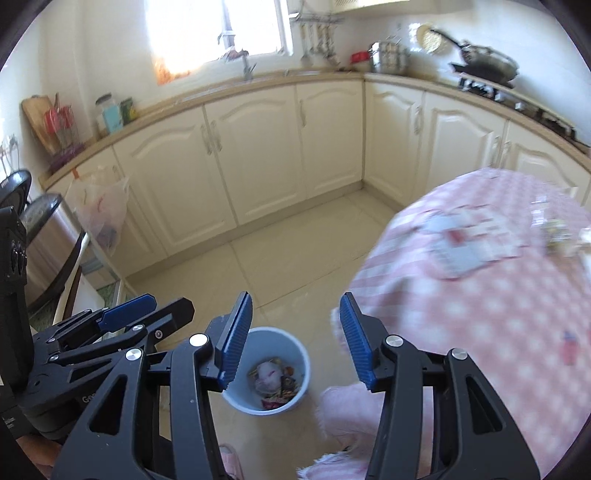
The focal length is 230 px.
[request] Give the pixel coordinates of the pink-and-white checked tablecloth. Answer in JSON.
[reply] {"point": [480, 314]}
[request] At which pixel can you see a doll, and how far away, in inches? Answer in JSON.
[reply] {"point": null, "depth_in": null}
[request] How far are the pale blue round plastic bin @ 271,369 and the surface at 401,87 from each other (inches)? Answer in JSON.
[reply] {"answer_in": 50.9}
